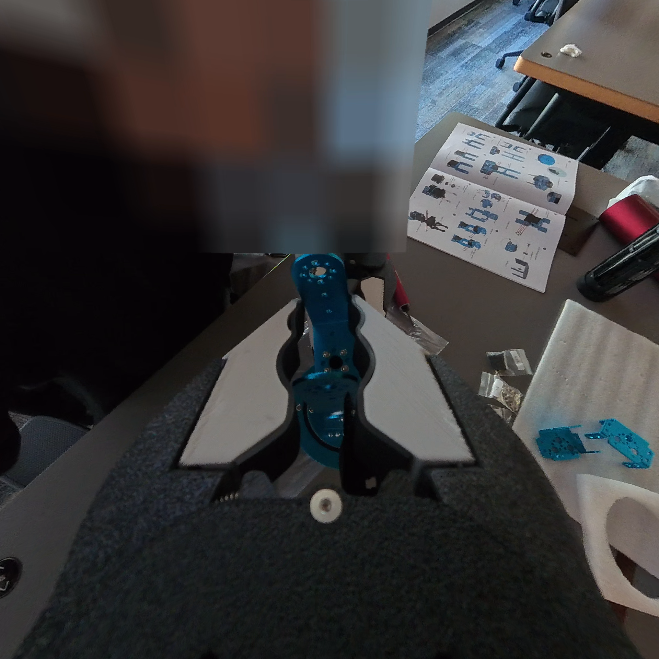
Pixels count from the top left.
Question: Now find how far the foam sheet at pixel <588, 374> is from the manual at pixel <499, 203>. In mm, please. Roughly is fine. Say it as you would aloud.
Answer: Three hundred fifty-six millimetres.

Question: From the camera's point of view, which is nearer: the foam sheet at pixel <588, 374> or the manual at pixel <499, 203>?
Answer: The foam sheet.

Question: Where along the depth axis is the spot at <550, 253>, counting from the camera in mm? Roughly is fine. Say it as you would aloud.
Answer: Five hundred nine millimetres.

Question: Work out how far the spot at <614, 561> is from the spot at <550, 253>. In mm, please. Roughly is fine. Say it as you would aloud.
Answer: Four hundred fifty-three millimetres.

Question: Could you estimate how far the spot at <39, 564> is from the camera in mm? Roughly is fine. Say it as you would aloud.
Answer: Two hundred ninety-six millimetres.

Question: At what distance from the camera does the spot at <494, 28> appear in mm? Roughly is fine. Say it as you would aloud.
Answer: Two thousand seven hundred seventy-seven millimetres.

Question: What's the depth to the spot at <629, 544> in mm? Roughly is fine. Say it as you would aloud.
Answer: Three hundred eighteen millimetres.

